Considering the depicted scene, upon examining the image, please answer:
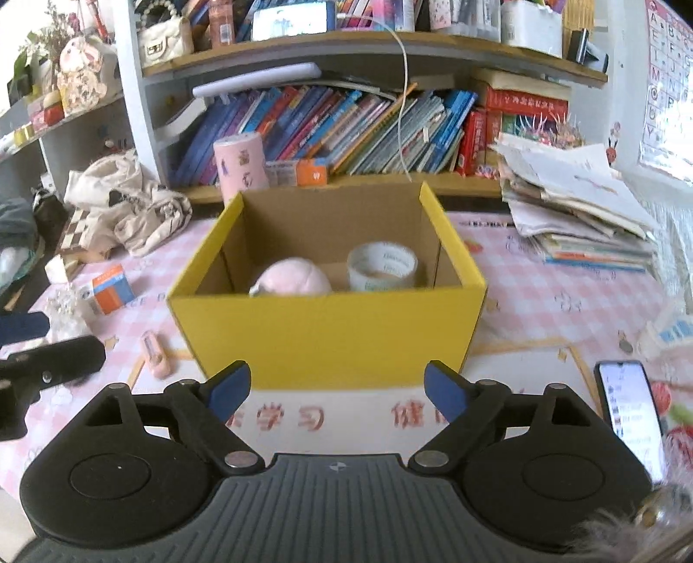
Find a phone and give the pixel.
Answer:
(630, 411)

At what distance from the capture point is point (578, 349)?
0.30 metres

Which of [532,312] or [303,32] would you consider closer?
[532,312]

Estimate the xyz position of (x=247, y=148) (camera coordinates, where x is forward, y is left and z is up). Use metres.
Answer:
(0.470, 0.141, 0.225)

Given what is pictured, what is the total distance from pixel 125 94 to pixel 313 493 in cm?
70.5

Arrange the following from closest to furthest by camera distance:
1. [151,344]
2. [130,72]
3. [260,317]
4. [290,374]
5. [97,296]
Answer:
1. [260,317]
2. [290,374]
3. [151,344]
4. [97,296]
5. [130,72]

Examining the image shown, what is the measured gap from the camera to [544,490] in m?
0.04

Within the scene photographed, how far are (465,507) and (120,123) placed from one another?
1.14 m

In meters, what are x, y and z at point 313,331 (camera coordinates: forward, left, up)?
(0.244, 0.017, -0.032)

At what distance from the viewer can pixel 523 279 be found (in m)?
0.41

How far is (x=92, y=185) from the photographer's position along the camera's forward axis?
473mm

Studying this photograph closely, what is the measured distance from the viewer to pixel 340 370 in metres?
0.28

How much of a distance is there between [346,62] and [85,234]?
2.024 feet

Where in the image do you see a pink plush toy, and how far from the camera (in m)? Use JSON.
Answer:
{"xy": [292, 279], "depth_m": 0.300}

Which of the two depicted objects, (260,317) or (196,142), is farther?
(196,142)

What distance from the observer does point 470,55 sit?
1.588 feet

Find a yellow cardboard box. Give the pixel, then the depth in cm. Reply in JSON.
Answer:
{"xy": [325, 328], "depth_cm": 24.2}

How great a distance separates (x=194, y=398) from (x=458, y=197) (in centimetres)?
64.0

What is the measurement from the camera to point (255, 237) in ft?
1.43

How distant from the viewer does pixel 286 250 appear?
449mm
